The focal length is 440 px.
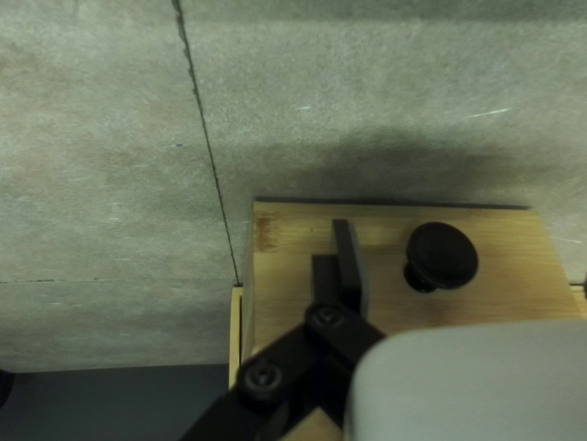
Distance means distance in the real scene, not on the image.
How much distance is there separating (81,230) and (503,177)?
0.720 ft

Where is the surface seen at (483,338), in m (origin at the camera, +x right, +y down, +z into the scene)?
(0.034, 0.021, 0.078)

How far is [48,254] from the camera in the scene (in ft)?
0.850

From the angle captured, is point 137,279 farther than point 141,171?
Yes

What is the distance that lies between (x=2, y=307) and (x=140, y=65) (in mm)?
288

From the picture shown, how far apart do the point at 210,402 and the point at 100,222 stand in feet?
1.347

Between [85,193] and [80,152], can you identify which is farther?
[85,193]

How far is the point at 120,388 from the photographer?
22.19 inches

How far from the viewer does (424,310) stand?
185mm

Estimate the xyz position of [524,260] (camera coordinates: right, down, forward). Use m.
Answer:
(0.113, 0.020, 0.211)

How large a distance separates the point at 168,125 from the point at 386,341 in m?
0.121

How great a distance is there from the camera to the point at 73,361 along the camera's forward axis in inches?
20.14

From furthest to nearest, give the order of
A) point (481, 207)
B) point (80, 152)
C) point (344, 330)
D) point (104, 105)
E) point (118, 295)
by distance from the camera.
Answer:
1. point (118, 295)
2. point (481, 207)
3. point (80, 152)
4. point (104, 105)
5. point (344, 330)

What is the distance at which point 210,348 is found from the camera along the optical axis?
0.489 m

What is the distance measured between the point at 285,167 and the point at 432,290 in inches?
3.31

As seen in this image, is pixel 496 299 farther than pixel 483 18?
Yes

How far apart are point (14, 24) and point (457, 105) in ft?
0.488

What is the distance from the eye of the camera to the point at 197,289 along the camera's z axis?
322mm

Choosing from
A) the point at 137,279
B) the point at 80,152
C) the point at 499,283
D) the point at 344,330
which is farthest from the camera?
the point at 137,279

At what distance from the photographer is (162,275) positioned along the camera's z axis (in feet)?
0.962

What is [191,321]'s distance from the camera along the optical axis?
1.296 ft

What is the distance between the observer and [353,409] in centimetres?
7.4

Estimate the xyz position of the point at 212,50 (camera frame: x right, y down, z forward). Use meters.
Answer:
(-0.025, -0.054, 0.137)
